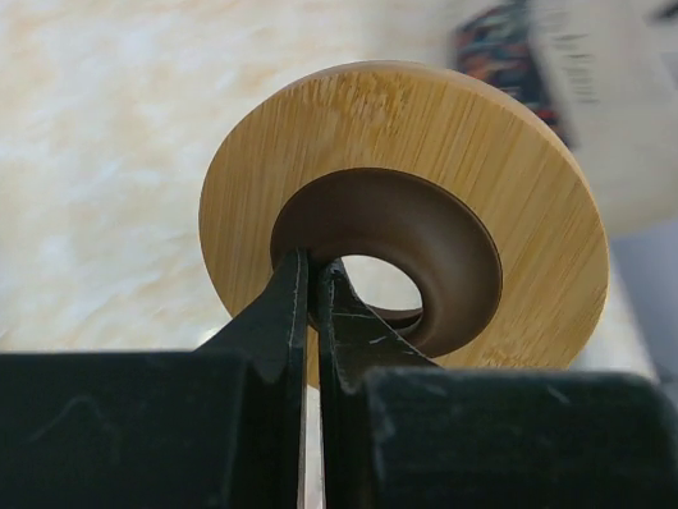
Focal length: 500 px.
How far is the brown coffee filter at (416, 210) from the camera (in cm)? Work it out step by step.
Physical size ~ 10.6 cm
Edges: (212, 160), (607, 258)
Size in pixels = sqrt((607 - 212)**2 + (258 - 160)**2) = 407 px
Distance = focal length * physical size / size in pixels = 500 * 10.6 / 407 = 13.0 cm
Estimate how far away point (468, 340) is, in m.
0.135
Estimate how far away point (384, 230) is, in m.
0.131
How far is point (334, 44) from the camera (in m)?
0.558
